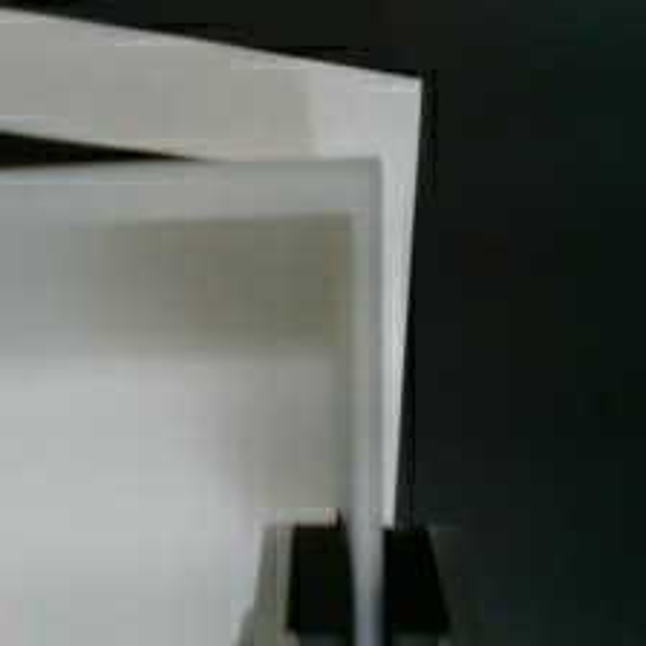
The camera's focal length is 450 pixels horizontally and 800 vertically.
- Depth estimate for the spot at (x=480, y=581), please. Answer in mm.
= 201
- Depth estimate for the spot at (x=586, y=119), please. Answer in mm.
= 188
- Depth estimate for the spot at (x=575, y=307), please. Answer in mm.
= 194
- Depth estimate for the spot at (x=436, y=278), please. Answer in mm.
= 187
- Depth estimate for the spot at (x=494, y=70), please. Answer in mm.
= 182
- Depth estimate for the spot at (x=621, y=373), please. Answer in mm.
= 199
